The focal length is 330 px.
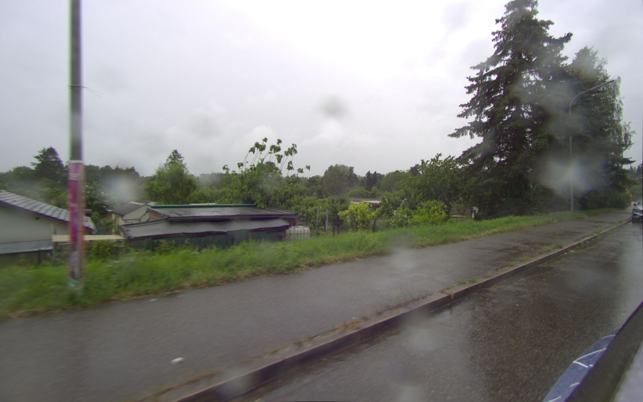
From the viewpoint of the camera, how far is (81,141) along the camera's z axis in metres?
4.17

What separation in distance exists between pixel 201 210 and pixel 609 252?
1349cm

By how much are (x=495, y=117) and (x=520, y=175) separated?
4.36 metres

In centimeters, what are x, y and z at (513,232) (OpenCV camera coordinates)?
(723, 125, 1224)

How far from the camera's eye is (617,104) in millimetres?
31410

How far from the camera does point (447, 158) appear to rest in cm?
3668

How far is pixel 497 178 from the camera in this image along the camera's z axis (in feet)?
65.9

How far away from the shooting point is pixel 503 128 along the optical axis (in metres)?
19.7

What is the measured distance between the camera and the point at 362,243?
762 centimetres

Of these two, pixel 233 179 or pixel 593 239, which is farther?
pixel 233 179

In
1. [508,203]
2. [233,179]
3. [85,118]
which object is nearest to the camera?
[85,118]

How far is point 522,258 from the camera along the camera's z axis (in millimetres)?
7561

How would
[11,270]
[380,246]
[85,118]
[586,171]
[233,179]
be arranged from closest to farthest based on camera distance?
[85,118] → [11,270] → [380,246] → [233,179] → [586,171]

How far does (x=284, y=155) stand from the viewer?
19.4m

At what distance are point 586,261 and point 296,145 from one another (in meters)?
14.1

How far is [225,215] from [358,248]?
6.66 m

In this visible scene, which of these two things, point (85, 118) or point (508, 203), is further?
point (508, 203)

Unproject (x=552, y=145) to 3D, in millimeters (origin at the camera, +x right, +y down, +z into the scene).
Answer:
(13907, -2926, 19648)

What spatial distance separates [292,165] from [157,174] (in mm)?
7210

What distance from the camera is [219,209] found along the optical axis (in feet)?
46.3

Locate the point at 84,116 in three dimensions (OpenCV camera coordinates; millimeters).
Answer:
(-2955, -981, 4214)

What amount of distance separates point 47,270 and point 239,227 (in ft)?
17.8

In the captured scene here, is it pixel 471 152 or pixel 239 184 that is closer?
pixel 239 184
